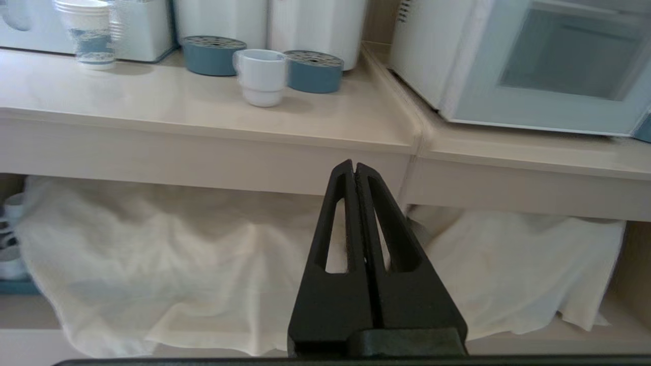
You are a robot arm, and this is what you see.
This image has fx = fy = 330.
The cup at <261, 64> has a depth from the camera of 48.6cm.
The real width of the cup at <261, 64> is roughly 7.3cm.
